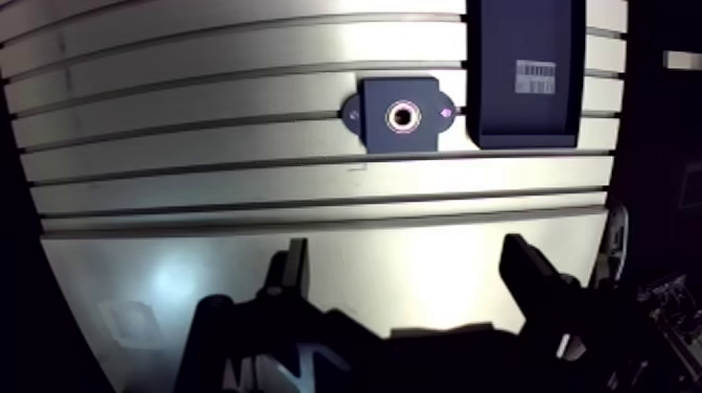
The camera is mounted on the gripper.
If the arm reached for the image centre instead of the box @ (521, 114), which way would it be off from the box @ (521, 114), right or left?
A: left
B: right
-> A: left
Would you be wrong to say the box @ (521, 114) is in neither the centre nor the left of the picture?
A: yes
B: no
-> B: no
